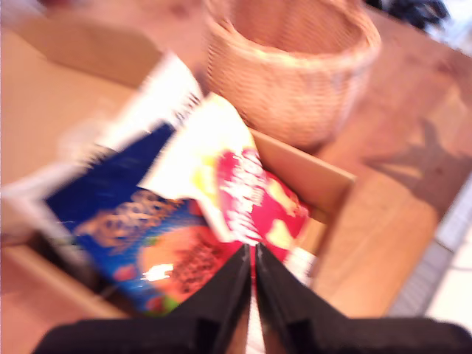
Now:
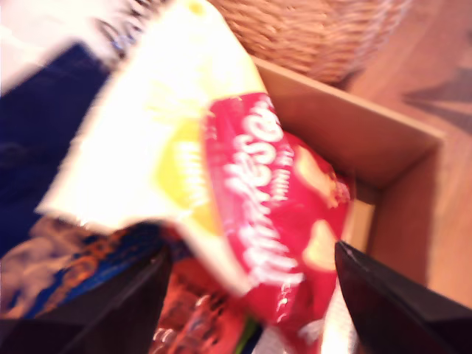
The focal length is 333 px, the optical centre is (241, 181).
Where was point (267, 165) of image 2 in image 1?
[250, 185]
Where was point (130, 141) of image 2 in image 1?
[182, 163]
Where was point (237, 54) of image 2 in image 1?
[241, 127]
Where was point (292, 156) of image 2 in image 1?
[265, 182]
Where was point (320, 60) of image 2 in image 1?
[293, 133]
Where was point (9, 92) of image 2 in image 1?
[136, 138]
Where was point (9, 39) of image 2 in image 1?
[137, 116]
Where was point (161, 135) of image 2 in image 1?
[196, 162]
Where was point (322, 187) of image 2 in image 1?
[284, 203]
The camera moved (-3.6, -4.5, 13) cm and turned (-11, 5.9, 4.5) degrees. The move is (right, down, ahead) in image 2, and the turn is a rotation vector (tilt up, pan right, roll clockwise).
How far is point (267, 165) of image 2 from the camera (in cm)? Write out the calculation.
Same point in image 1: (250, 185)
Lens distortion: small
With the camera's turn undone = (250, 185) rotated by (11, -5.9, -4.5) degrees = (213, 121)
Parallax in x = 213 − 267 = -54 px
Pixels from centre = 213 − 241 = -28 px
Depth = (focal length × move right − pixels from centre × move ahead) ÷ parallax = (333 × (-3.6) − (-28) × 13) ÷ (-54) = (-1198.8 − (-364)) ÷ (-54) = -834.8 ÷ (-54) = 15.5 cm
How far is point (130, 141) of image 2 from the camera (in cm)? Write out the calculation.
Same point in image 1: (182, 163)
Lens distortion: small
With the camera's turn undone = (182, 163) rotated by (11, -5.9, -4.5) degrees = (140, 103)
Parallax in y = 103 − 141 = -38 px
Pixels from centre = 103 − 181 = -78 px
Depth = (focal length × move down − pixels from centre × move ahead) ÷ parallax = (333 × (-4.5) − (-78) × 13) ÷ (-38) = (-1498.5 − (-1014)) ÷ (-38) = -484.5 ÷ (-38) = 12.8 cm
